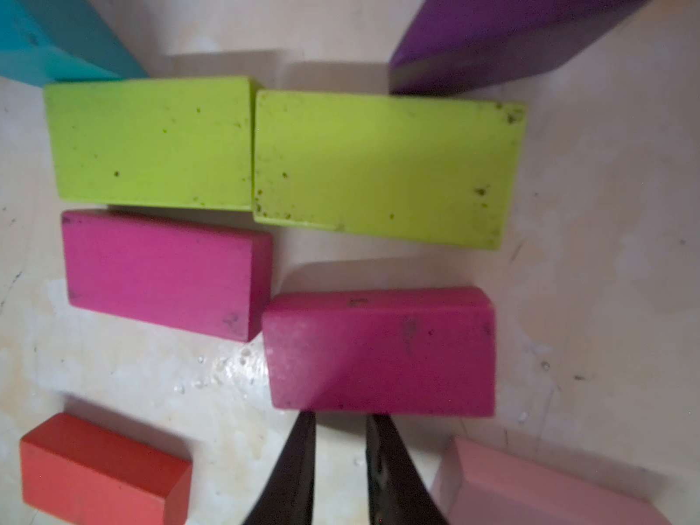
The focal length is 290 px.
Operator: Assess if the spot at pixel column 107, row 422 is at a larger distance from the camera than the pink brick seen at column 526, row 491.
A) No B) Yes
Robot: B)
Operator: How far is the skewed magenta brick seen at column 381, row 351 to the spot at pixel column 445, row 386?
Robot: 1.8 centimeters
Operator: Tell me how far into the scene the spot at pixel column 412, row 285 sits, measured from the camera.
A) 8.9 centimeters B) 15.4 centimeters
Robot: A)
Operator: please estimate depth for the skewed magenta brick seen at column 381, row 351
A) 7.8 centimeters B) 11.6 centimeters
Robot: A)
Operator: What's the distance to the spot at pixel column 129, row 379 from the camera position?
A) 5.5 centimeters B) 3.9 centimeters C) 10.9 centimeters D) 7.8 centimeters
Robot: C)
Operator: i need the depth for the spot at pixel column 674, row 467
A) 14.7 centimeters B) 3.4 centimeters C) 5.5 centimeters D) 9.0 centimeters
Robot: D)
